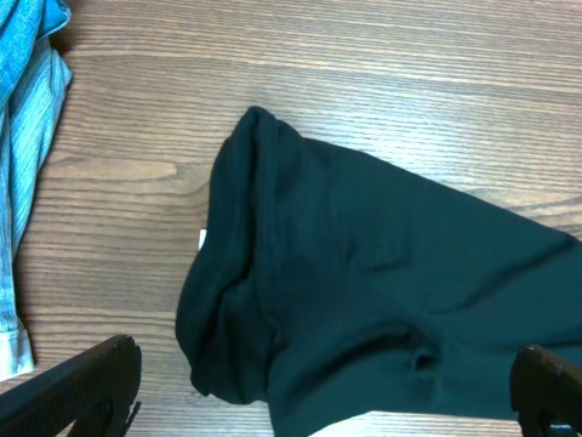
Estimate the camera's range to the small white tag at column 203, row 238. (in mm) Answer: 326 millimeters
How much do the fingers need to go left or right to get in line with the small white tag at column 203, row 238, in mm? Answer: 104 millimeters to the left
